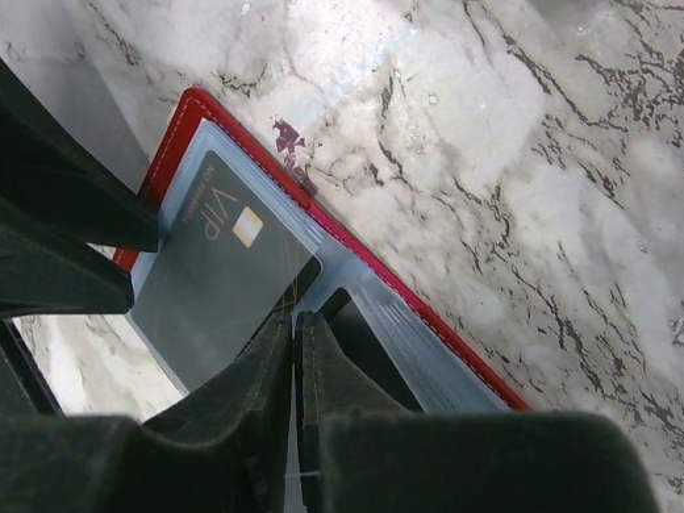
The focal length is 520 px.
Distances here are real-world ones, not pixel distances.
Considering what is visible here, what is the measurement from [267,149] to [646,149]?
3.99 inches

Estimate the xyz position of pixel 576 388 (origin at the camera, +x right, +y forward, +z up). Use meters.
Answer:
(0.060, 0.134, -0.034)

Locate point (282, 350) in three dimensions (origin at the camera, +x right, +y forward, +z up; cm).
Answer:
(-1.4, 11.6, -2.1)

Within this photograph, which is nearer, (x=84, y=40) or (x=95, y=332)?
(x=84, y=40)

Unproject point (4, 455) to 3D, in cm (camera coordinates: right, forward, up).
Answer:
(-2.1, 3.1, -1.3)

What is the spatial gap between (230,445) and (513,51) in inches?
4.14

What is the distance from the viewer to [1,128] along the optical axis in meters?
0.15

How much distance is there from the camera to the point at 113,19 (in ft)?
0.58

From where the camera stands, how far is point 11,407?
0.990 feet

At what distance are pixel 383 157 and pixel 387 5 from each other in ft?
0.13

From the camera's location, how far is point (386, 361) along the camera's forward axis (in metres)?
0.14

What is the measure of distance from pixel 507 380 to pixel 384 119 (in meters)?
0.08

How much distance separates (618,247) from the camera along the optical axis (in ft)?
0.40

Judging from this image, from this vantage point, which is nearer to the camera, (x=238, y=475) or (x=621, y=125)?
(x=238, y=475)

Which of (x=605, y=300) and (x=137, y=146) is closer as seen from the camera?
(x=605, y=300)

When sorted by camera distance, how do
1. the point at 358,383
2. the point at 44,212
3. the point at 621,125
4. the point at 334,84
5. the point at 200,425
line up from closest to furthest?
the point at 200,425 → the point at 358,383 → the point at 621,125 → the point at 334,84 → the point at 44,212

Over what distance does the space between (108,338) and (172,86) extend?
0.12 metres

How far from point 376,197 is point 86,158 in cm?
9.5

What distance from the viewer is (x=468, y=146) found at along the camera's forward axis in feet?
0.43

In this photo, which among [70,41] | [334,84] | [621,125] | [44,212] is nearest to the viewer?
[621,125]

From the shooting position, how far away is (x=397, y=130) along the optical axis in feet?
0.46

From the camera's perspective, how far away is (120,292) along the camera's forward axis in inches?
5.96

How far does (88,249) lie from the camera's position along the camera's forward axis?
0.15 metres
